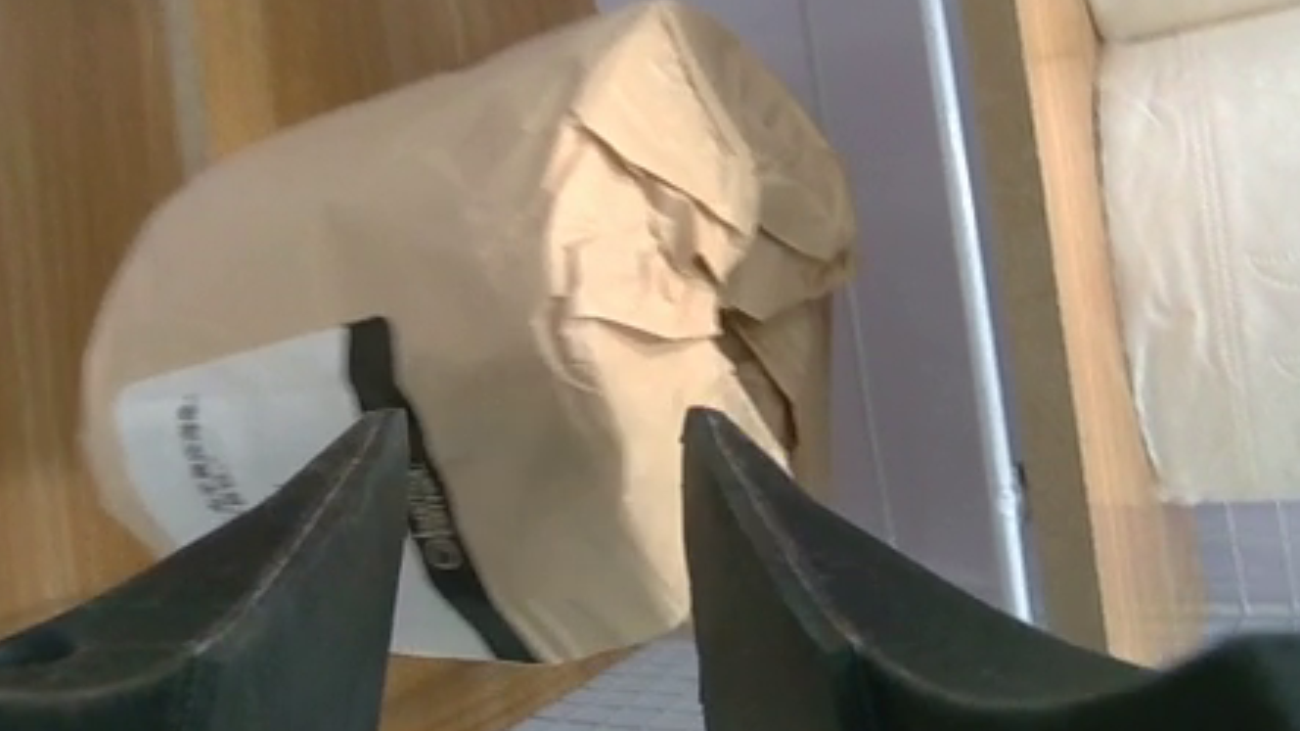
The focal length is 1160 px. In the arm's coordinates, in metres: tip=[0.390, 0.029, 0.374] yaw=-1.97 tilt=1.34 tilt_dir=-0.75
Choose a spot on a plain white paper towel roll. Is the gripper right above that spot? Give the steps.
Plain white paper towel roll: at (1298, 154)
Spot straight below the gripper: (228, 465)
Gap right in the picture ~ 0.132 m
Gap up in the picture ~ 0.063 m
Picture right, in the arm's axes = (cos(yaw), sin(yaw)) = (cos(-1.97), sin(-1.97)) = (-0.389, -0.921)
Picture up, in the arm's axes = (-sin(yaw), cos(yaw)) = (0.921, -0.389)
Move = gap right * picture right + gap up * picture up = 0.132 * (-0.389, -0.921) + 0.063 * (0.921, -0.389) = (0.007, -0.146) m
Goal = tip + move = (0.390, 0.029) + (0.007, -0.146) = (0.397, -0.117) m
Length of the move = sqrt(0.007**2 + (-0.146)**2) = 0.146 m
Lined up (within 0.02 m)? 0.146 >= 0.02, so no
